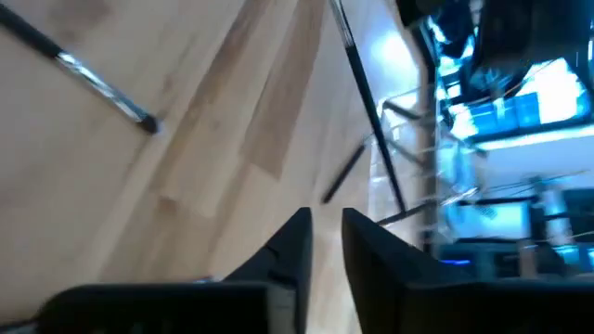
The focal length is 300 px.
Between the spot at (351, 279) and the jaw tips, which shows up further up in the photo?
the jaw tips
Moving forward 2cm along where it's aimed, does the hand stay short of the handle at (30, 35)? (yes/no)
yes
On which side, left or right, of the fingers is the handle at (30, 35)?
left
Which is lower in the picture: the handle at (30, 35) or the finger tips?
the finger tips
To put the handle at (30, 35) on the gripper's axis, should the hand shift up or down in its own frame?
up
